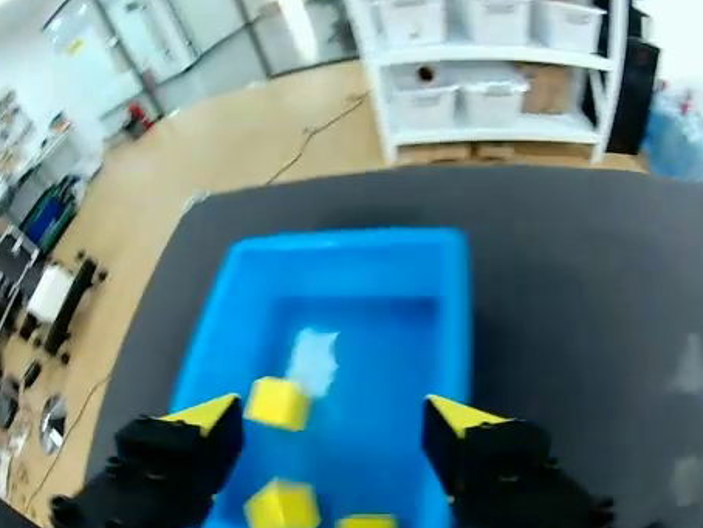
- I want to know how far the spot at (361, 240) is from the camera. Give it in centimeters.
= 22.3
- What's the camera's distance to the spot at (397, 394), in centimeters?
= 21.9
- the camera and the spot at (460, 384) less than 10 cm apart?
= No
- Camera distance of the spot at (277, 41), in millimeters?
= 2614
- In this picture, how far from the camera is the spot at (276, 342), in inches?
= 10.4
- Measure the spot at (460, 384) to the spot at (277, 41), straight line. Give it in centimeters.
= 343.1
